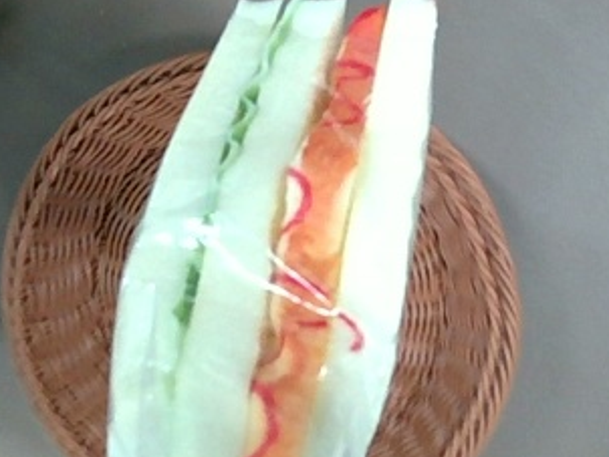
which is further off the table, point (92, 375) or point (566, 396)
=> point (92, 375)
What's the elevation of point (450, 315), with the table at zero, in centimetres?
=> 1.9 centimeters
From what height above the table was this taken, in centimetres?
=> 45.4 centimeters
